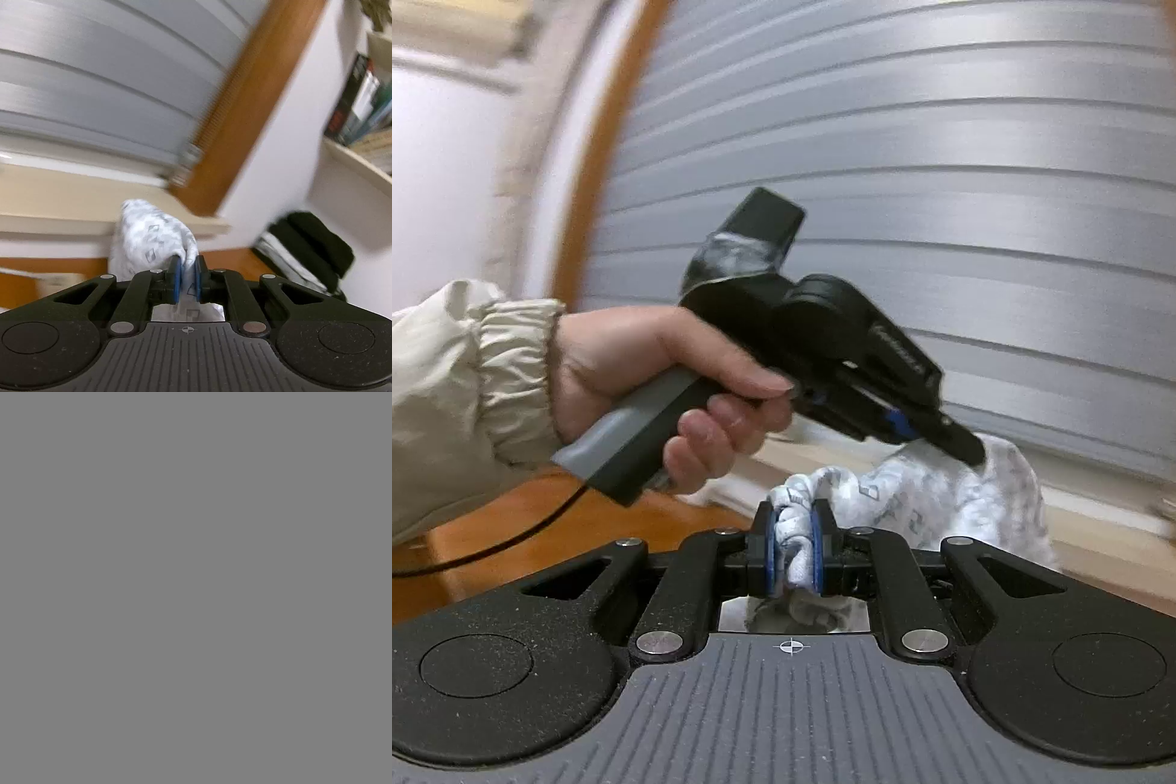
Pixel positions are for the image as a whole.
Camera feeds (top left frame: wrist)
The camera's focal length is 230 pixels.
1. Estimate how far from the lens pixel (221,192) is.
about 46.6 centimetres
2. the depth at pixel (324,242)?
about 65.1 centimetres
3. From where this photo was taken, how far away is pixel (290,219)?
about 74.9 centimetres
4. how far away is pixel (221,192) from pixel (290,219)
about 40.8 centimetres
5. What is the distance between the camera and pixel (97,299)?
about 6.9 centimetres
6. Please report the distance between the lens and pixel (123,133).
about 35.2 centimetres
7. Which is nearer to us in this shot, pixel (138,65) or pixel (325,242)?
pixel (138,65)
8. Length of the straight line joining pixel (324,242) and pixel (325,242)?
about 0.3 centimetres
